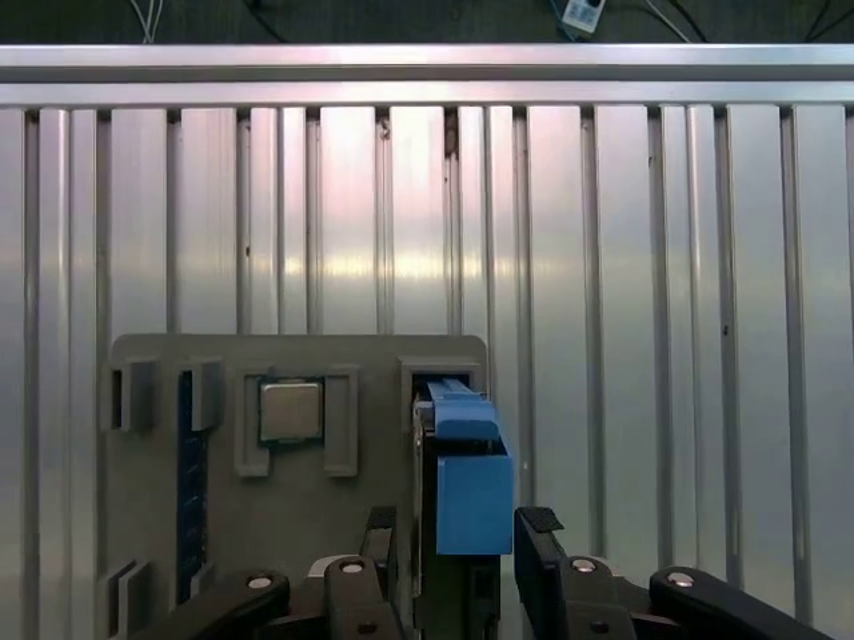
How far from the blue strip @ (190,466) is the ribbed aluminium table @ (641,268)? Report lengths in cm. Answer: 27.1
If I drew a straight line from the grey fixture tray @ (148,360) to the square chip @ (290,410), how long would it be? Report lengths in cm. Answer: 8.2
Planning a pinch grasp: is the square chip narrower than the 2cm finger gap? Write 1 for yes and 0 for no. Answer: 0
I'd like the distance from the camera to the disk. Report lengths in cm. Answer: 14.1
